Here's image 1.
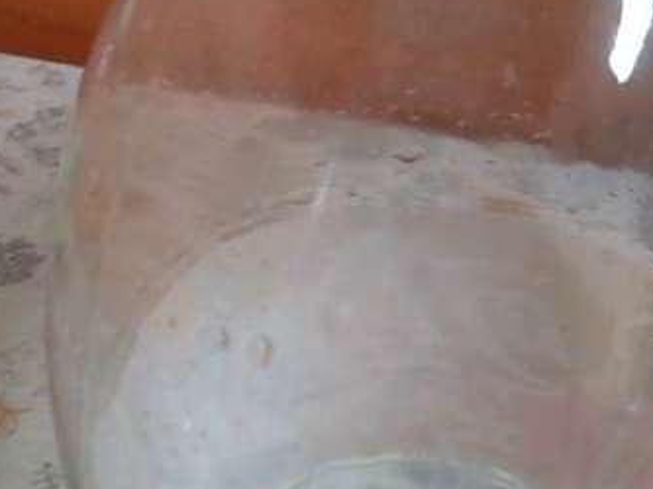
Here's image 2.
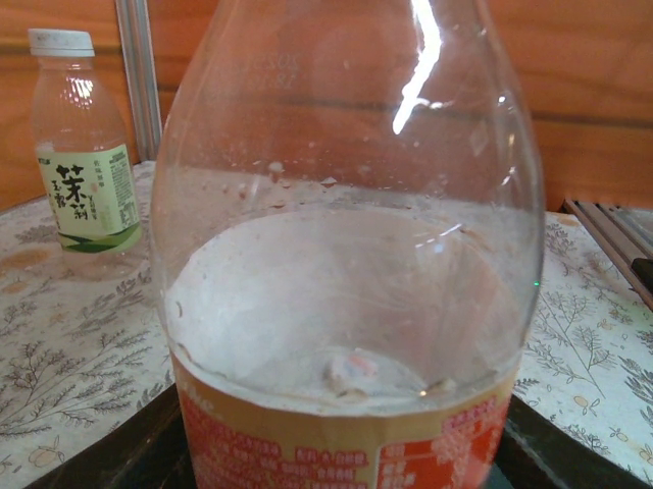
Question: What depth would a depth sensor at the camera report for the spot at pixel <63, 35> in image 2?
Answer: 28.6 cm

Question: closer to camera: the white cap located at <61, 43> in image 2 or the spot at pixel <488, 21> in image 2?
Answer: the white cap located at <61, 43> in image 2

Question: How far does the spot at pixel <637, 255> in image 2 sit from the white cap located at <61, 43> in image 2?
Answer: 59.2 cm

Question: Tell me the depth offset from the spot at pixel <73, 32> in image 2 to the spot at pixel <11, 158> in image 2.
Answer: 23.4 cm

